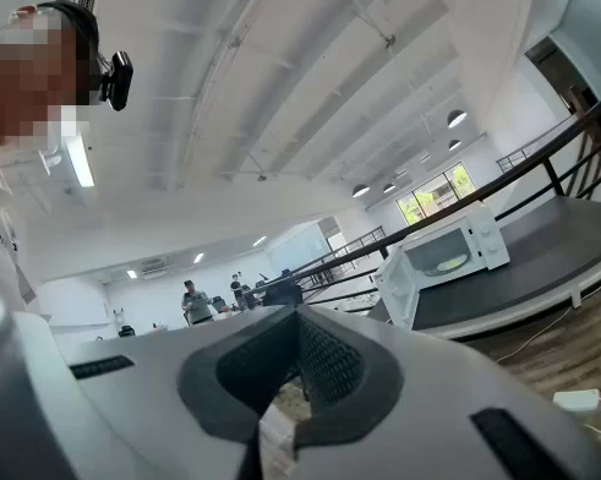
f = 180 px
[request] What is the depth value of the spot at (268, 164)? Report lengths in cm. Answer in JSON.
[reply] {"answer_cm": 464.0}
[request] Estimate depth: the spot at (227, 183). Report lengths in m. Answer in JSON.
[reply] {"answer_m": 4.293}
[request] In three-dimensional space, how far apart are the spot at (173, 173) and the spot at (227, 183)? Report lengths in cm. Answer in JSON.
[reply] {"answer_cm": 141.5}
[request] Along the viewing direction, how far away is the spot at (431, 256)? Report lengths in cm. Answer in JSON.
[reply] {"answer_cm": 99.9}
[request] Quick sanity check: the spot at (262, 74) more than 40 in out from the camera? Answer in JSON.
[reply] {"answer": true}
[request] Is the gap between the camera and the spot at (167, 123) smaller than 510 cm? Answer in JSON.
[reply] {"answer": true}
